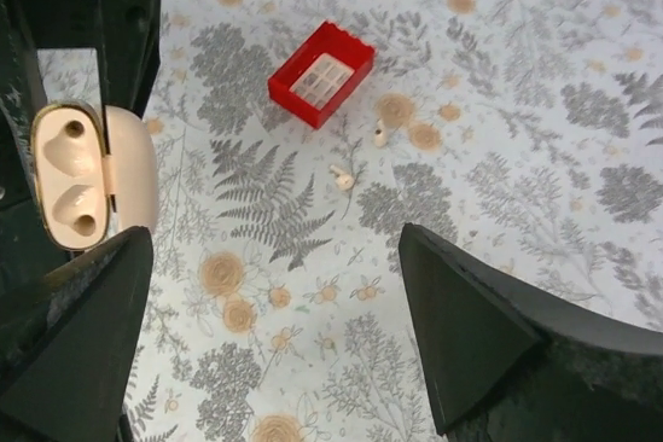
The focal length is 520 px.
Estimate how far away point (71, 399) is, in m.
0.093
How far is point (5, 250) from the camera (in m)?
0.497
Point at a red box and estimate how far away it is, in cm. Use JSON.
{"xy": [331, 60], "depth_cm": 56.1}
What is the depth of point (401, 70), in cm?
55.3
